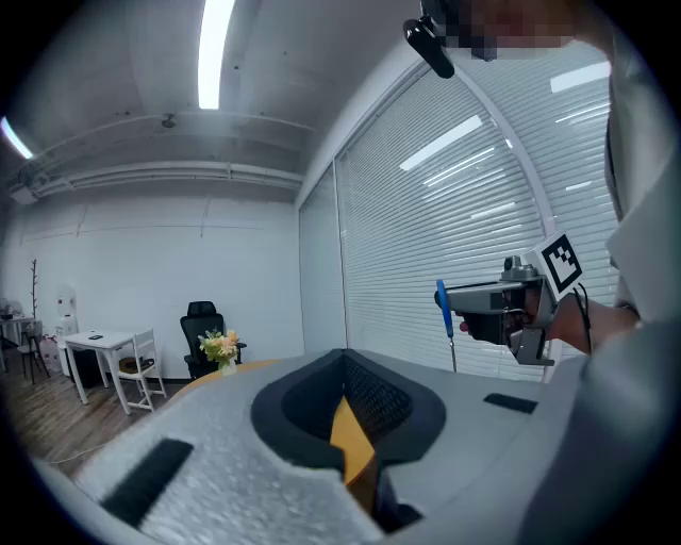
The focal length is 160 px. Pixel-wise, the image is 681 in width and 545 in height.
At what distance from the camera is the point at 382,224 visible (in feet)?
2.836

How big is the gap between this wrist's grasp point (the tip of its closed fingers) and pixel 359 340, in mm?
1006

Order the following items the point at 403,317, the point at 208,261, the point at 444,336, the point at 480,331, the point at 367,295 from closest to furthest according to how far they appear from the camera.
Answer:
the point at 480,331 → the point at 444,336 → the point at 403,317 → the point at 367,295 → the point at 208,261

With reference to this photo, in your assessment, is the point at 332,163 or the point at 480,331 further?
the point at 332,163

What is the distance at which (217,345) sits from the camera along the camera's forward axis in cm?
58.1

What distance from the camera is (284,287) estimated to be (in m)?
2.167

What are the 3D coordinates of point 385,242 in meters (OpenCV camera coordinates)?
(0.241, -0.162, 0.848)

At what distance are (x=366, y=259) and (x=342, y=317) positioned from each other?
49.6 centimetres

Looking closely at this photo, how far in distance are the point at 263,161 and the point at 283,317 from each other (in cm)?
240.3

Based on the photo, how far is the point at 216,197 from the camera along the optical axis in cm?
190.1

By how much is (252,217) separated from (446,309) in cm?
257.3

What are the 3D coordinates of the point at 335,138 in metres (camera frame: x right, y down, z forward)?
(-0.053, -1.270, 1.273)

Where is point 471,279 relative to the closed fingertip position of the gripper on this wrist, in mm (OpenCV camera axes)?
(465, -26, 378)

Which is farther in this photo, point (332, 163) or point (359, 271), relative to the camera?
point (332, 163)

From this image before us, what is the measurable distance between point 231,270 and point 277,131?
208.6 centimetres

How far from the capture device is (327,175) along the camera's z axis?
1.447 m

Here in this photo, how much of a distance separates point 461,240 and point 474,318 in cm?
46.7

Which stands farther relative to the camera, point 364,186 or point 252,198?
point 252,198

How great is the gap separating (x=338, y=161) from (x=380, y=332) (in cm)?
140.9

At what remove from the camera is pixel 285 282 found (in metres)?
2.186

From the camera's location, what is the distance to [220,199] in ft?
6.333

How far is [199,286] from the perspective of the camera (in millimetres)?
1680

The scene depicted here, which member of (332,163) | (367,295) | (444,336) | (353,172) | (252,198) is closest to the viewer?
(444,336)

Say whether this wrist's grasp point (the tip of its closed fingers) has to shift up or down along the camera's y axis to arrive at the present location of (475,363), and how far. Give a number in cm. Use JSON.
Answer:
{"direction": "down", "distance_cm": 29.0}

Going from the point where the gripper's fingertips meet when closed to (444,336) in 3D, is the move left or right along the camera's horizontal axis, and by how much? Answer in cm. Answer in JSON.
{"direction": "right", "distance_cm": 41.0}

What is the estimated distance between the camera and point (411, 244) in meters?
0.711

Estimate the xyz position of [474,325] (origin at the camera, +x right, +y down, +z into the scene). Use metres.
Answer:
(0.191, 0.077, 0.186)
